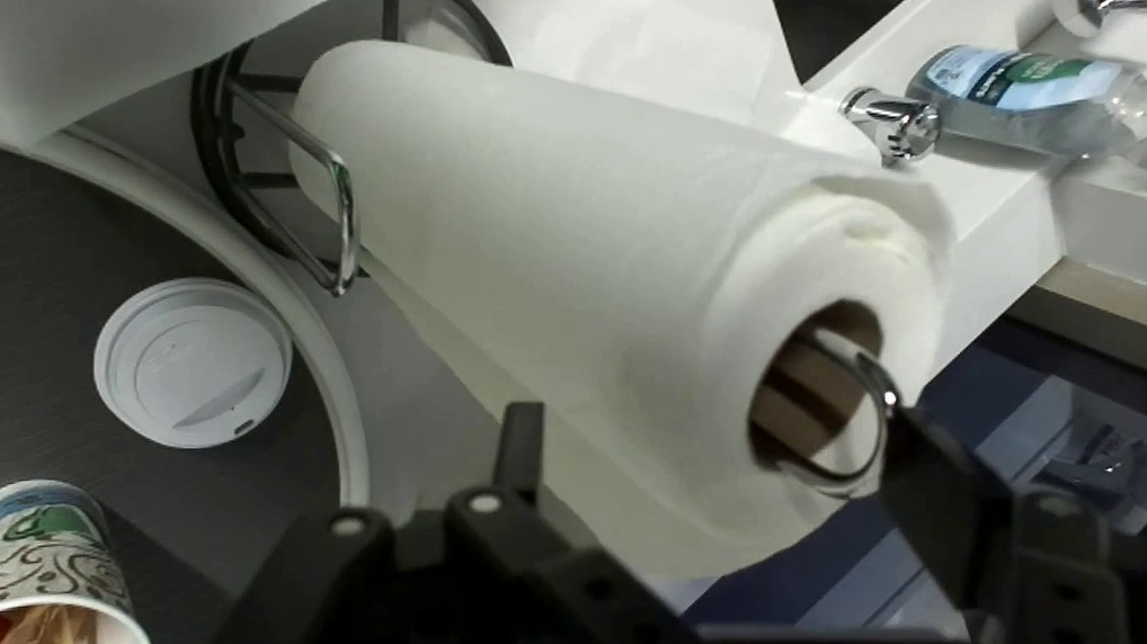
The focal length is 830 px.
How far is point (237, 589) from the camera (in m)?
0.484
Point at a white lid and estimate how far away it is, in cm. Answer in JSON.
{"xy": [193, 345], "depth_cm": 40.6}
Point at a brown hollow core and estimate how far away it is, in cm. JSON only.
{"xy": [809, 395], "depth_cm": 19.2}
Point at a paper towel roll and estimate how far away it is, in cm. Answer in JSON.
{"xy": [608, 238], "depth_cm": 19.8}
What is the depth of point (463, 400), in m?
0.535
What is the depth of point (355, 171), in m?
0.299
